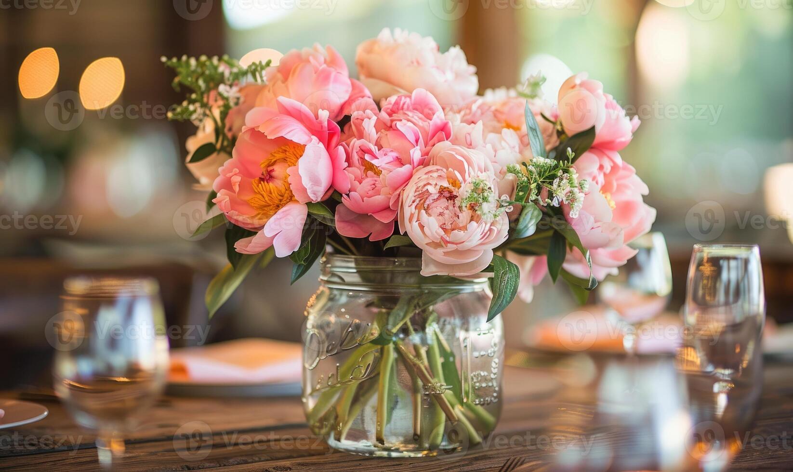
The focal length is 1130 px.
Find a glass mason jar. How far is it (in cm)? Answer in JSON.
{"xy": [401, 359], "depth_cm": 75.4}
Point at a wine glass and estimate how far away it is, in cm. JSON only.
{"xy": [110, 356], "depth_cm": 75.8}
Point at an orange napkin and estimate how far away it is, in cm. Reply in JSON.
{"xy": [604, 333], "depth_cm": 123.5}
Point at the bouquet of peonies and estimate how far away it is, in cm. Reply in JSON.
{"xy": [412, 168], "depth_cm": 71.4}
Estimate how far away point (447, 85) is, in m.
0.775
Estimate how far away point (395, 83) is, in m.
0.778
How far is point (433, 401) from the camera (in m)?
0.753
